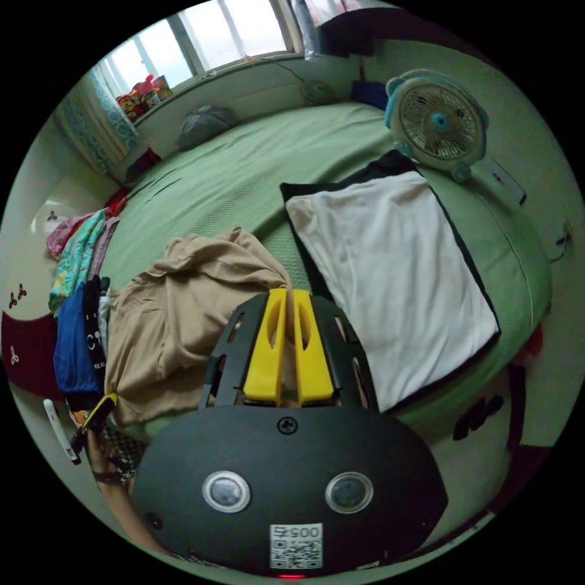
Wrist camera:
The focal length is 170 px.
> Which is further off, pixel (163,248) or pixel (315,267)?
Looks like pixel (163,248).
> Which is further off, pixel (371,259) or pixel (392,351)?
Looks like pixel (371,259).
> Which is further off, pixel (441,309) or pixel (276,200)?
Looks like pixel (276,200).
